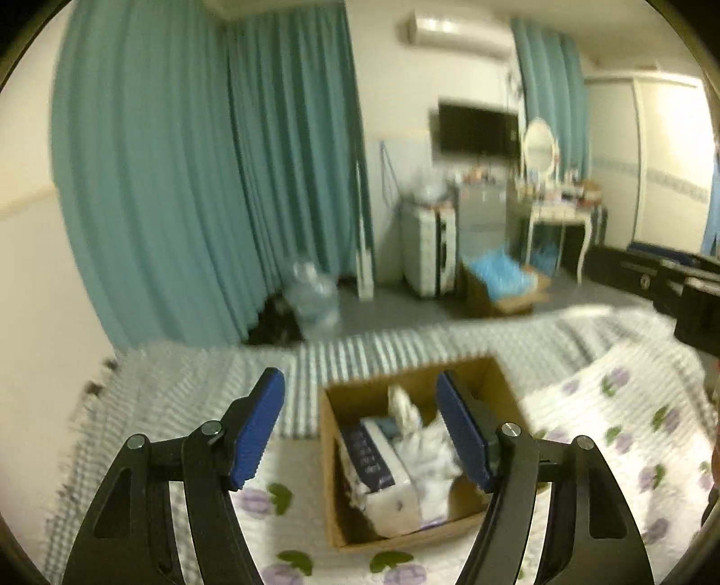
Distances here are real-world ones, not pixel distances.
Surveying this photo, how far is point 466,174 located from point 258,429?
215.0 cm

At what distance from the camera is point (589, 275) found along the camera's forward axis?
75.72 inches

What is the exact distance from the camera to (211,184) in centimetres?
130.6

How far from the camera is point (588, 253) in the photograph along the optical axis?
183.7 centimetres

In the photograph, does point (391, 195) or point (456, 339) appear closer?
point (456, 339)

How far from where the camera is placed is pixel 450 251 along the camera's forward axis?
5.720 feet

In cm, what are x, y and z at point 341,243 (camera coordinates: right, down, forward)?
(-12.0, -46.8, 215.8)

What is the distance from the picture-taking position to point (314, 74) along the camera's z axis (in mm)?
1504

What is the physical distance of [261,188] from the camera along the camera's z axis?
184.2 cm

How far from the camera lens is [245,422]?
3.07 inches

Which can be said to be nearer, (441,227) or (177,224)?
(177,224)

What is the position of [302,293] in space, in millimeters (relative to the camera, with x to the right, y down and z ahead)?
(-302, -53, 1527)

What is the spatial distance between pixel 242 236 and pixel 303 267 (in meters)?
0.589

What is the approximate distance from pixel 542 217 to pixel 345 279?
1668 millimetres

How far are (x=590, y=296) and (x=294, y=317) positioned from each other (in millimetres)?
2336

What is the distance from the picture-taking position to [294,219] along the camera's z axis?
2.029 metres

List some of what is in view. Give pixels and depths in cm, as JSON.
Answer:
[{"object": "brown cardboard box", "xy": [491, 374], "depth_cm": 32.0}, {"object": "tissue pack", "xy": [378, 464], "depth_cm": 21.8}]

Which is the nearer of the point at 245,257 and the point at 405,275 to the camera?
the point at 245,257
